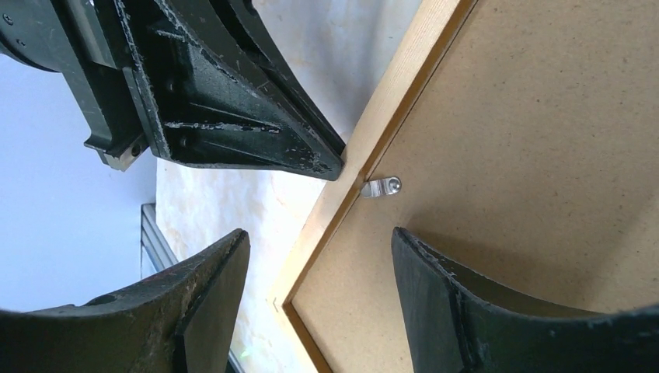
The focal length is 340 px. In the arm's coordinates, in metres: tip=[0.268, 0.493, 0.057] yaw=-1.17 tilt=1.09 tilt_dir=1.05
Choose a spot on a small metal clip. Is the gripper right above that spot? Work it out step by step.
Small metal clip: pixel (383, 186)
Spot straight below the gripper: (364, 227)
Gap right in the picture ≈ 0.013 m
Gap up in the picture ≈ 0.021 m
Picture right, in the arm's axes = (cos(yaw), sin(yaw)) = (cos(-1.17), sin(-1.17)) = (0.390, -0.921)
Picture up, in the arm's axes = (-sin(yaw), cos(yaw)) = (0.921, 0.390)
Move = gap right · picture right + gap up · picture up = 0.013 · (0.390, -0.921) + 0.021 · (0.921, 0.390) = (0.024, -0.004) m
Target = tip + move = (0.268, 0.493) + (0.024, -0.004) = (0.292, 0.489) m
Distance to move = √(0.024² + (-0.004)²) = 0.024 m
Lined up (within 0.02 m)? 0.024 ≥ 0.02, so no
